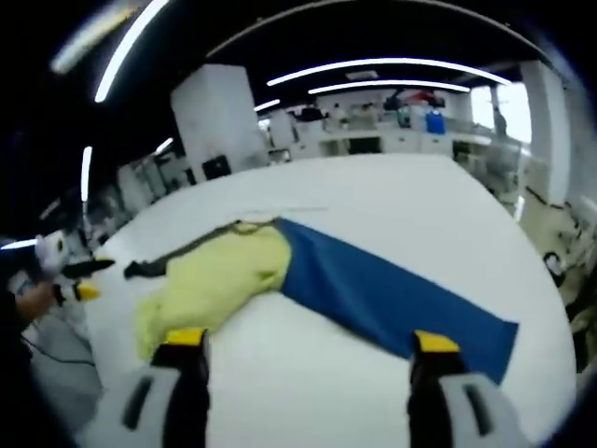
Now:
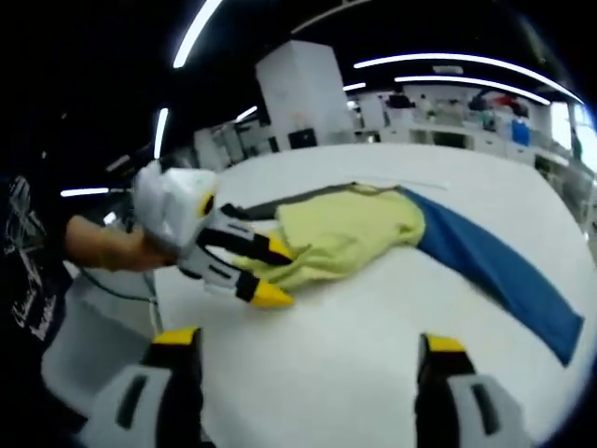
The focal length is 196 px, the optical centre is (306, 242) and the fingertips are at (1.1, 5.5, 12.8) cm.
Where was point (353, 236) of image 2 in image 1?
[212, 290]
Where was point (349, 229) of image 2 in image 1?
[214, 281]
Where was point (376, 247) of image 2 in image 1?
[232, 301]
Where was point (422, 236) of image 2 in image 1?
[284, 278]
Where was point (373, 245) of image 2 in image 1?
[229, 299]
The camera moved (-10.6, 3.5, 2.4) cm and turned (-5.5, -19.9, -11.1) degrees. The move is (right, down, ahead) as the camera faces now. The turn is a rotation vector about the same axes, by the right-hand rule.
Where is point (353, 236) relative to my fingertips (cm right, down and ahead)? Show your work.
In image 1: (212, 290)
Lens distortion: too large to triangulate
Estimated depth ≈ 24.9 cm
Right of the camera = (x - centre x) · depth / focal length = (353 - 306) · 24.9 / 196 = 6.0 cm
Down from the camera = (y - centre y) · depth / focal length = (236 - 242) · 24.9 / 196 = -0.8 cm
Offset = (right, down, depth) - fingertips = (6.0, -0.8, 24.9) - (1.1, 5.5, 12.8) = (4.9, -6.3, 12.1) cm
Between the fingers? no
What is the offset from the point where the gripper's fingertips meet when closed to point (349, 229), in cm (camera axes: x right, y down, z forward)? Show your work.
In image 1: (214, 281)
Lens distortion: too large to triangulate
Estimated depth ≈ 28.5 cm
Right of the camera = (x - centre x) · depth / focal length = (349 - 306) · 28.5 / 196 = 6.3 cm
Down from the camera = (y - centre y) · depth / focal length = (229 - 242) · 28.5 / 196 = -1.9 cm
Offset = (right, down, depth) - fingertips = (6.3, -1.9, 28.5) - (1.1, 5.5, 12.8) = (5.2, -7.4, 15.7) cm
Between the fingers? no
